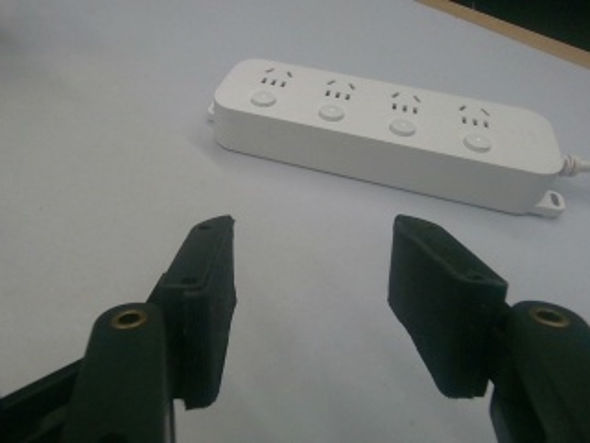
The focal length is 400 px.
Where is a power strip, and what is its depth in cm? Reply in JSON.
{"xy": [461, 150], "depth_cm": 21.9}
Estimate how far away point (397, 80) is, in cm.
33.3
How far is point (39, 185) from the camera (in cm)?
22.6
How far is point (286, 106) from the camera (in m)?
0.239
